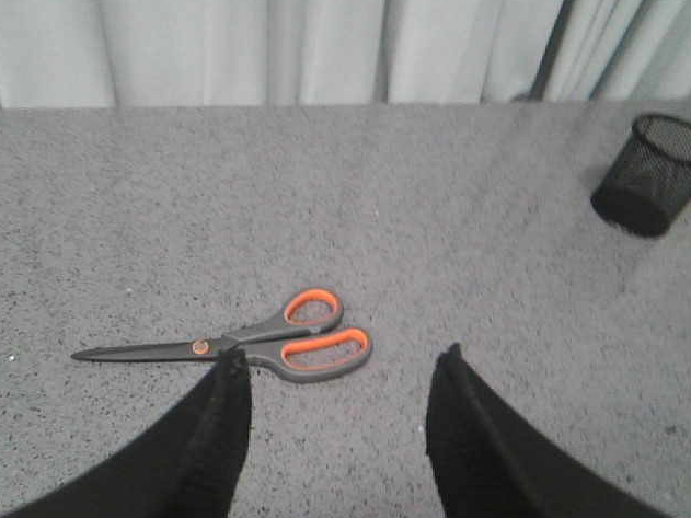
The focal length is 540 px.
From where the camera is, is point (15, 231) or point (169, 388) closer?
point (169, 388)

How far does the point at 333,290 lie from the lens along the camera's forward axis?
1.435 feet

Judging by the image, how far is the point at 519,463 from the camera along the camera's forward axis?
0.075 metres

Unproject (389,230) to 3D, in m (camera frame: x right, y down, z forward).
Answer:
(0.041, -0.026, 0.499)

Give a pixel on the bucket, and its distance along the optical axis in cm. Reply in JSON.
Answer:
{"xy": [647, 173], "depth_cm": 52.3}

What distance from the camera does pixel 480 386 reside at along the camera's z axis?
98mm

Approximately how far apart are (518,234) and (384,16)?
0.293m

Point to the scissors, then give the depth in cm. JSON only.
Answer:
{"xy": [268, 343], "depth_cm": 38.1}

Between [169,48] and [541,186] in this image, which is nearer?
[169,48]

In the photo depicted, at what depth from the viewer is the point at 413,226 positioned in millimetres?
509

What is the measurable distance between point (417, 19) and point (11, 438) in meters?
0.537

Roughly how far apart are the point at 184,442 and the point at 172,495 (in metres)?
0.012

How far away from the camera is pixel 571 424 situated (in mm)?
389

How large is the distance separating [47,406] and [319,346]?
0.173 metres

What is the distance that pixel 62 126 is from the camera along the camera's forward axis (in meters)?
0.524

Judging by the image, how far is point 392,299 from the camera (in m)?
0.441

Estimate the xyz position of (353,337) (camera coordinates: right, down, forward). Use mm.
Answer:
(6, 58, 401)

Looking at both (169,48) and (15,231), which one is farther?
(169,48)

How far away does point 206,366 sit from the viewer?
37.3 centimetres
